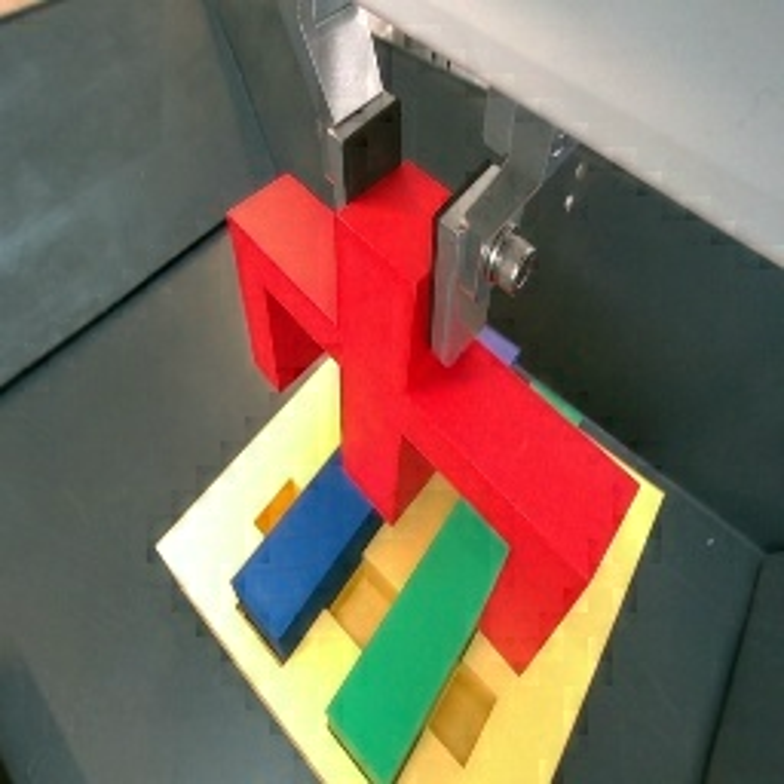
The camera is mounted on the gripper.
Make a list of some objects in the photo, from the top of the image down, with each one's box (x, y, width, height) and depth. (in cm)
1. purple block: [478, 328, 43, 36]; 27.2 cm
2. yellow wooden board: [159, 361, 503, 423]; 24.6 cm
3. blue block: [233, 450, 147, 212]; 25.5 cm
4. green block: [328, 502, 180, 282]; 22.6 cm

